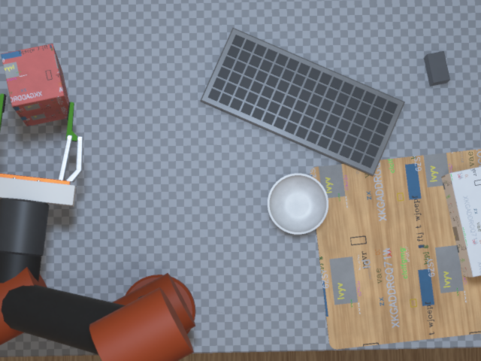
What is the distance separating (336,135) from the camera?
1.573 meters

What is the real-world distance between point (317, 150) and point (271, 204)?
11.3 cm

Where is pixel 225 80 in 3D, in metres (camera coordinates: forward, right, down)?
(1.583, -0.025, -0.159)

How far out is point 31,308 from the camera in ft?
4.293

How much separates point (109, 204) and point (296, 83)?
0.357 m

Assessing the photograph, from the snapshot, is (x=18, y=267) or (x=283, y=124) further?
(x=283, y=124)

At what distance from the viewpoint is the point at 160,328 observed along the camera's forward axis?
3.769ft

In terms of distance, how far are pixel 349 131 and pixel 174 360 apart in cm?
55.3

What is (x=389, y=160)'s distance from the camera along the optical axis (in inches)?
62.49

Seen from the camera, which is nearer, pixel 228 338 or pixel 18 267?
pixel 18 267

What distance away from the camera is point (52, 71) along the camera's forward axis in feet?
4.403

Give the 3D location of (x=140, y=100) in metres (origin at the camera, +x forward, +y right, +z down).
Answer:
(1.597, -0.161, -0.129)

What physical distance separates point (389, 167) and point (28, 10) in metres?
0.637

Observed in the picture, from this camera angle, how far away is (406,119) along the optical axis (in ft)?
5.236

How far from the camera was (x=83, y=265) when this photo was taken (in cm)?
157.4

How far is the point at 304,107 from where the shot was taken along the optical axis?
5.174ft

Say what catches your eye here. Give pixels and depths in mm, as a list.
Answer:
- keyboard (302, 101): 1578 mm
- block (437, 68): 1574 mm
